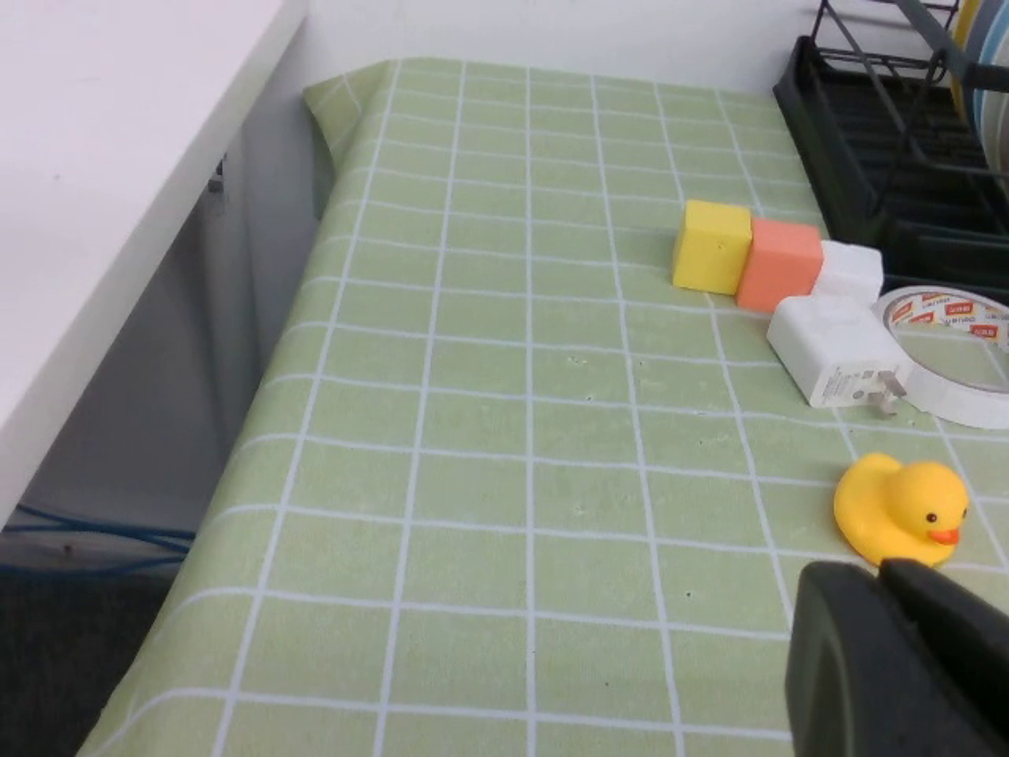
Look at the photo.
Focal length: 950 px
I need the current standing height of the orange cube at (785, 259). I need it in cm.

3.5 cm

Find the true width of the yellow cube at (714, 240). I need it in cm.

3.7 cm

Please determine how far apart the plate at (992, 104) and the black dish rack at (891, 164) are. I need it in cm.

6.6 cm

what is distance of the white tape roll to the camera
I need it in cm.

44.9 cm

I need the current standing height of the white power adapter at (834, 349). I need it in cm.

2.7 cm

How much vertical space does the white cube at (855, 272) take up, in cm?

2.8 cm

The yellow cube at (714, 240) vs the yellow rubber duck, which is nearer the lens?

the yellow rubber duck

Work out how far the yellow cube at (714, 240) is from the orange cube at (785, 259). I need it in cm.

3.7 cm

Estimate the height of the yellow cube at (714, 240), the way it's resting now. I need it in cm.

3.5 cm

